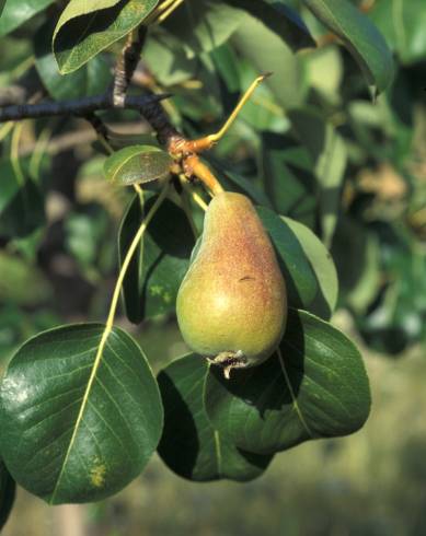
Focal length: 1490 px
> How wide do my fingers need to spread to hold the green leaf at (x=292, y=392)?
5.8 cm
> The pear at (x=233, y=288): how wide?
4.2 cm
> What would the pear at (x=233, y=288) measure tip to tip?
7.3 cm
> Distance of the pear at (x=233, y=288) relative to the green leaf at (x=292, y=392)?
9.4 cm
